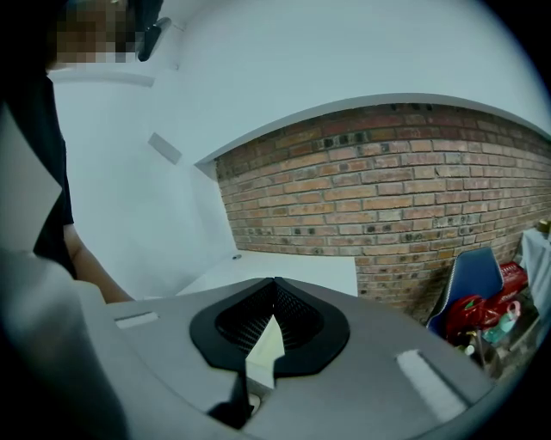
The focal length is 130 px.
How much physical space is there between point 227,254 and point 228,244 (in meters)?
0.078

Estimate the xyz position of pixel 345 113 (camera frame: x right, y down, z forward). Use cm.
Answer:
(29.5, -43.8, 42.6)

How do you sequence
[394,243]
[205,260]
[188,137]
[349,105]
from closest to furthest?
[349,105] < [394,243] < [188,137] < [205,260]

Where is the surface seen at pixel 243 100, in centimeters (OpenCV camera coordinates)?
(-14.4, -50.5, 44.4)

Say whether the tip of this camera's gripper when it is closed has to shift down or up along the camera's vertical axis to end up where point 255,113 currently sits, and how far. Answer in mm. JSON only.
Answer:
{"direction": "up", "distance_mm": 479}

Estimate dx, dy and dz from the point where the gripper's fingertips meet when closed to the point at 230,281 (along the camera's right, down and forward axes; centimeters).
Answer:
(-23.5, 29.0, 51.3)

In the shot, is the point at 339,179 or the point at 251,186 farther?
the point at 251,186

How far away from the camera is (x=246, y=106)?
0.447 meters

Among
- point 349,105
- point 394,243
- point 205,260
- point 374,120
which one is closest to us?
point 349,105

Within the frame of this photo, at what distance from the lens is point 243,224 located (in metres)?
0.863

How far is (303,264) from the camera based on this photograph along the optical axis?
2.139 feet

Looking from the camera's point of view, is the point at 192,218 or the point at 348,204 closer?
the point at 348,204

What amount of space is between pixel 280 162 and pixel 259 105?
0.282 meters

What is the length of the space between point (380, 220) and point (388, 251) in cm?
17.3

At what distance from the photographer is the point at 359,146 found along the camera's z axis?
452mm

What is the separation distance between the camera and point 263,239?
824 millimetres

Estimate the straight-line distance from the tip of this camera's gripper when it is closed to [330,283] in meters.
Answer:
0.499

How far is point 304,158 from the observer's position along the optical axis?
1.871 ft

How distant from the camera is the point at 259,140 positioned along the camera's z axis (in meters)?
0.634

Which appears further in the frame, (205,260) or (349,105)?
(205,260)

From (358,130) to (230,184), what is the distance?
76.5 cm

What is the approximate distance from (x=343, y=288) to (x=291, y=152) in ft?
2.098

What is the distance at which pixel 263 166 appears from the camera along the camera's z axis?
26.44 inches

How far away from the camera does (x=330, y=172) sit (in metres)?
0.540

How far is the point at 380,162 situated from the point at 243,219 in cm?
81.7

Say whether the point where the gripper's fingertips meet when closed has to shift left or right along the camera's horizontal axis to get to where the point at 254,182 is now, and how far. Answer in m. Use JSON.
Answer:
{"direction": "left", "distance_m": 0.119}

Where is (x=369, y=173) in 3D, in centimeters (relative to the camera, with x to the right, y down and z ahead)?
(39.7, -18.5, 46.6)
